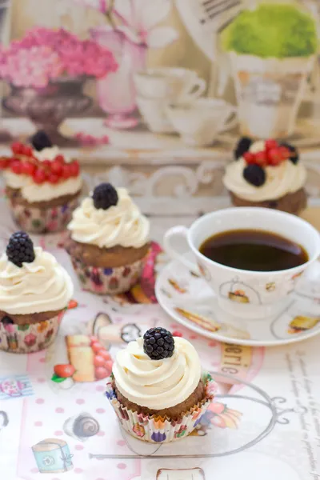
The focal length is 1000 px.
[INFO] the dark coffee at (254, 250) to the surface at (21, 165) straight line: 0.228 m
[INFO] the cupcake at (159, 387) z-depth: 0.663 m
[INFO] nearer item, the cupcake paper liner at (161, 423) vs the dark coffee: the cupcake paper liner
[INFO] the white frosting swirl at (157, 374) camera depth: 0.664 m
